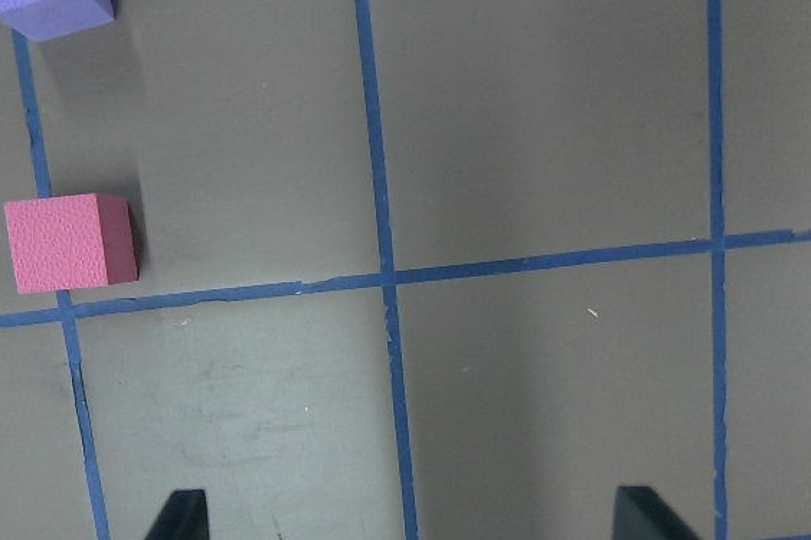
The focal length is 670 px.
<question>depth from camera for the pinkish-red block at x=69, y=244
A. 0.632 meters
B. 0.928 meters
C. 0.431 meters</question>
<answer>C</answer>
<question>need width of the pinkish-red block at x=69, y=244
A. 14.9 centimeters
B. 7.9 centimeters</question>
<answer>B</answer>
